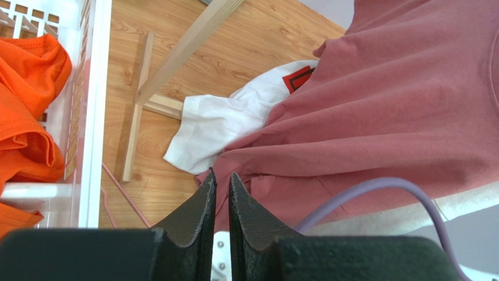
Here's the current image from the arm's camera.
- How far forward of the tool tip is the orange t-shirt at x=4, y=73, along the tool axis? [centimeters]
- 14.1 centimeters.
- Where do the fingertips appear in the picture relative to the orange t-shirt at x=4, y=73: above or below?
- Below.
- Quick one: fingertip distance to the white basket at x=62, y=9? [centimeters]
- 43.6 centimeters.
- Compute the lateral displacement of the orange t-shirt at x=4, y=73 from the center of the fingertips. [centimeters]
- 21.3 centimeters left.
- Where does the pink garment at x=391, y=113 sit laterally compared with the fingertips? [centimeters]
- 20.3 centimeters right.
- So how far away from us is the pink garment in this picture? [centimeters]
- 34.1 centimeters.
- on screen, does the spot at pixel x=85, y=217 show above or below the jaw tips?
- Below.
